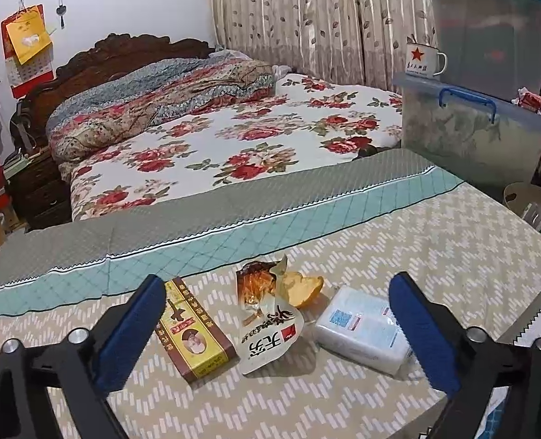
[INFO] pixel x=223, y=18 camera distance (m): 1.9
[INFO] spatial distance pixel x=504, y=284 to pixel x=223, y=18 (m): 2.5
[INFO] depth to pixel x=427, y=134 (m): 0.6
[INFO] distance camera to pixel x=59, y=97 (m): 1.5
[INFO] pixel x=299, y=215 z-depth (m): 0.5
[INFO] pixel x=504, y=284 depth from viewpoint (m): 0.3
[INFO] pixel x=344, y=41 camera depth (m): 1.3
